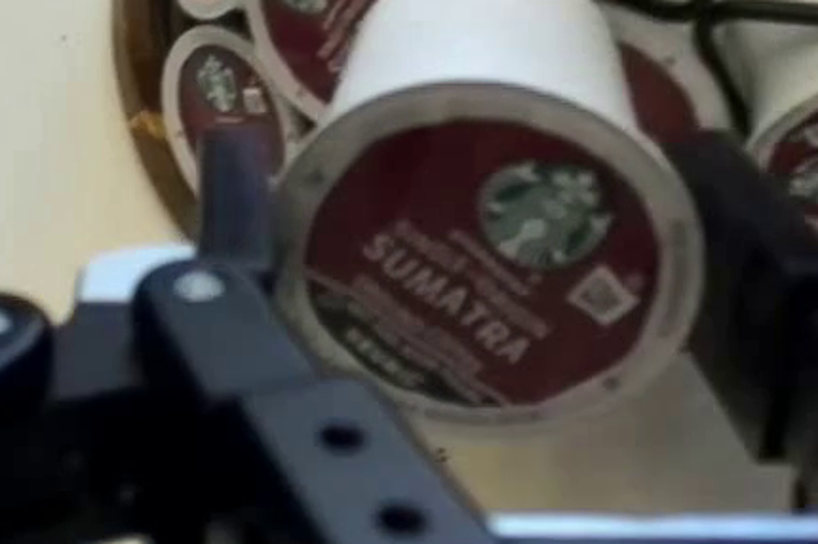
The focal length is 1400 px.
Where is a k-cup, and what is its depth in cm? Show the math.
Pixel: (487, 212)
Endpoints: (330, 113), (695, 302)
Size in the image = sqrt((695 - 330)^2 + (302 - 113)^2) = 411 px
Real size: about 4.5 cm
Depth = focal length * real size / size in the image = 1400 * 4.5 / 411 = 15.3 cm
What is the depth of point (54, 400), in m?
0.116
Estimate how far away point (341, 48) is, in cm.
27.3
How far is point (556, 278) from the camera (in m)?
0.156
